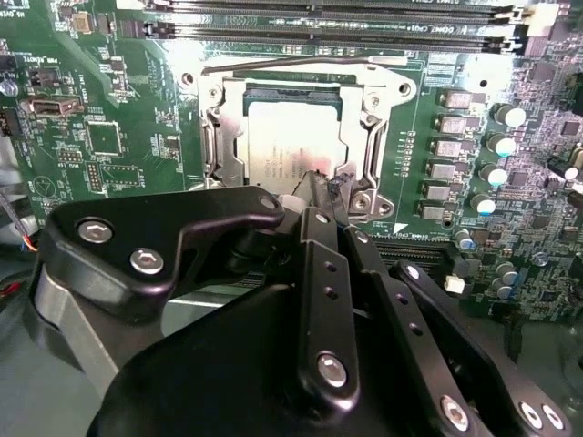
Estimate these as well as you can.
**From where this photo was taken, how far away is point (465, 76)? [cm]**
14.8 centimeters

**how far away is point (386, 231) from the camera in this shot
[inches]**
7.2 inches

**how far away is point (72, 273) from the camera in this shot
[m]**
0.068 meters

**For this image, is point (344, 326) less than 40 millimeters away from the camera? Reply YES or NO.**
NO

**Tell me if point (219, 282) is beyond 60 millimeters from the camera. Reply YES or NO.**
YES

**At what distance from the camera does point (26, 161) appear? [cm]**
18.6 centimeters

